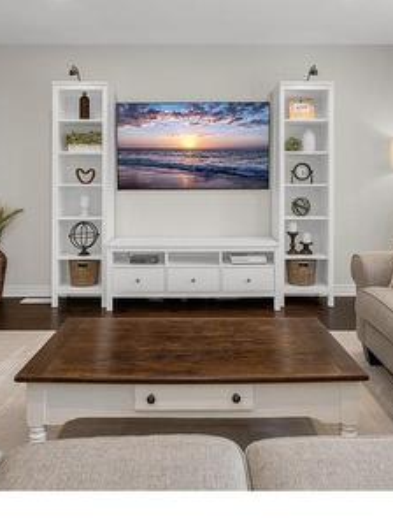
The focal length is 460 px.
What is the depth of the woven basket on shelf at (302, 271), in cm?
417.6
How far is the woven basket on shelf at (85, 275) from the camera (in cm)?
413.7
